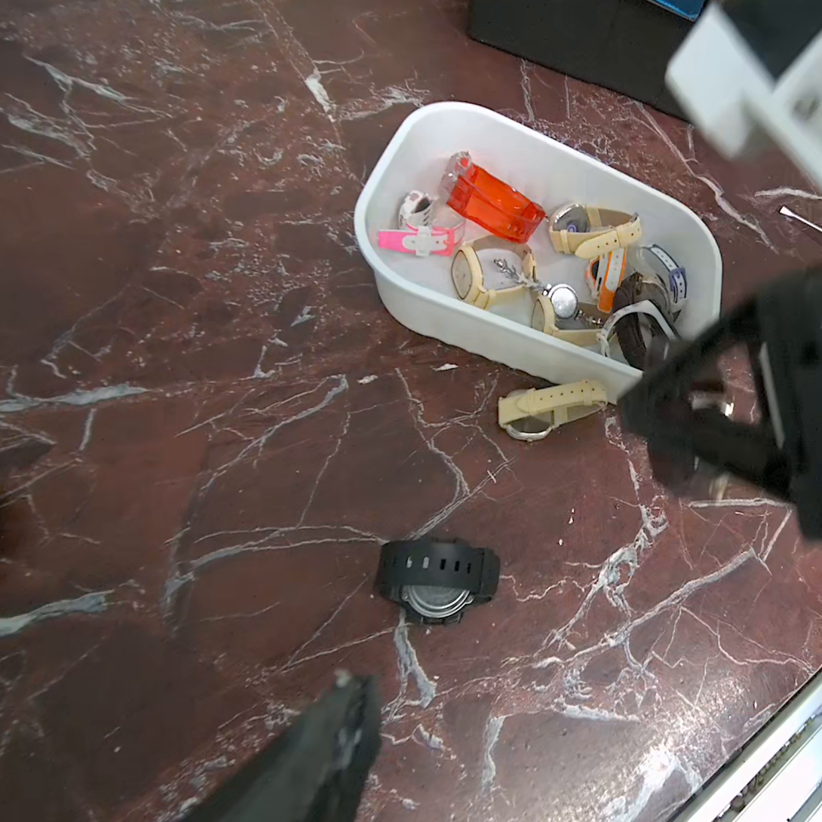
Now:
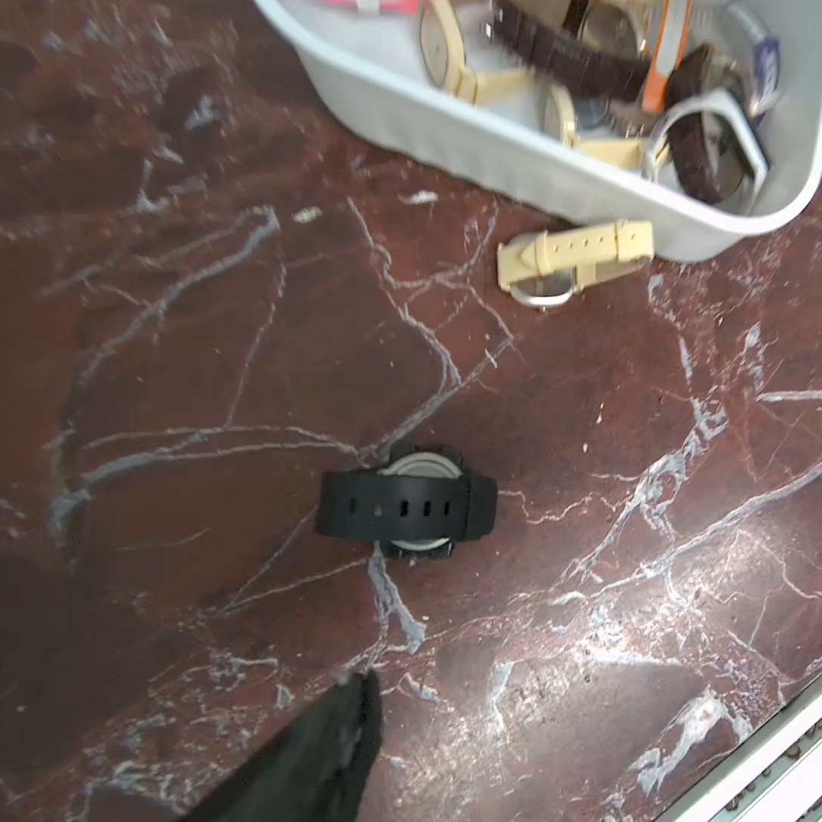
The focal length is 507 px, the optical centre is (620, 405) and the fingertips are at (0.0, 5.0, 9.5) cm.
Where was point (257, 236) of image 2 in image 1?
[332, 393]
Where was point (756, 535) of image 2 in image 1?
[694, 611]
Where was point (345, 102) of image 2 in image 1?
[401, 309]
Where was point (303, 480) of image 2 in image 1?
[350, 566]
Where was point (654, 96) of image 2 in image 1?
[606, 303]
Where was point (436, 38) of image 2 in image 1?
[463, 270]
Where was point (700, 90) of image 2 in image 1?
[636, 300]
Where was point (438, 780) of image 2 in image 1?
[440, 821]
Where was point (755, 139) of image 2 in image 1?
[671, 327]
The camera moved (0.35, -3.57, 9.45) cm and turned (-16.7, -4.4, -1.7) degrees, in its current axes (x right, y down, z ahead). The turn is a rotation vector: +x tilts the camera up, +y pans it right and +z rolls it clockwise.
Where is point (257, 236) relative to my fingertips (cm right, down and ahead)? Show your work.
Same point in image 1: (332, 393)
Lens distortion: small
Without the rotation = (332, 393) rotated by (16.7, 4.4, 1.7) degrees = (371, 235)
Shift in x = 371 - 257 = 114 px
Pixels from centre = 371 - 620 = -249 px
Depth = (focal length * move right - pixels from centre * move ahead) / shift = (507 * 0.35 - (-249) * 9.45) / 114 = (177.45 - (-2353.05)) / 114 = 2530.5 / 114 = 22.2 cm
Right of the camera ~ -15.9 cm
Down from the camera ~ -6.9 cm
From the fingertips = (right, down, depth) - fingertips = (-15.9, -6.9, 22.2) - (0.0, 5.0, 9.5) = (-15.9, -11.9, 12.7) cm
Would closing now pinch that exact spot? no
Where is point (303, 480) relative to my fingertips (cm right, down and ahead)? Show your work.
Same point in image 1: (350, 566)
Lens distortion: small
Without the rotation = (350, 566) rotated by (16.7, 4.4, 1.7) degrees = (407, 403)
Shift in x = 407 - 303 = 104 px
Pixels from centre = 407 - 620 = -213 px
Depth = (focal length * move right - pixels from centre * move ahead) / shift = (507 * 0.35 - (-213) * 9.45) / 104 = (177.45 - (-2012.85)) / 104 = 2190.3 / 104 = 21.1 cm
Right of the camera ~ -13.2 cm
Down from the camera ~ 2.9 cm
From the fingertips = (right, down, depth) - fingertips = (-13.2, 2.9, 21.1) - (0.0, 5.0, 9.5) = (-13.2, -2.1, 11.6) cm
Would closing now pinch that exact spot? no
